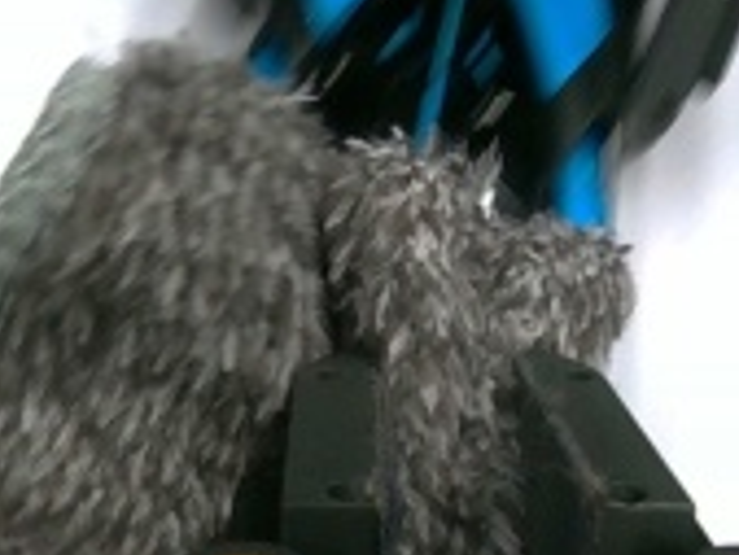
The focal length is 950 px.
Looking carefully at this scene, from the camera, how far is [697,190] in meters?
0.19

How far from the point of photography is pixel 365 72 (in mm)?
160

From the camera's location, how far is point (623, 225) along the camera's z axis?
179mm

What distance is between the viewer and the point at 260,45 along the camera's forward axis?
0.554 feet

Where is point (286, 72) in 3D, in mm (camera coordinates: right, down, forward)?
(-14, -33, 159)

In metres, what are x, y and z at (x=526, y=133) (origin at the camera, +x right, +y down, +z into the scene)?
(0.025, -0.023, 0.155)

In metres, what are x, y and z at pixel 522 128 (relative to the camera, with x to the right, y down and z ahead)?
(0.025, -0.024, 0.156)

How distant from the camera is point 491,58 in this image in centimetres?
16.4

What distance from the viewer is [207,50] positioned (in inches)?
7.54

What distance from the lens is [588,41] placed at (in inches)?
6.50

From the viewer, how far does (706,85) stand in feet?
0.55

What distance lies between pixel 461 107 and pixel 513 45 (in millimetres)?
14

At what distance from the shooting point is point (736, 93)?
205 millimetres

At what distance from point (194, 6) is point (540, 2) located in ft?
0.24
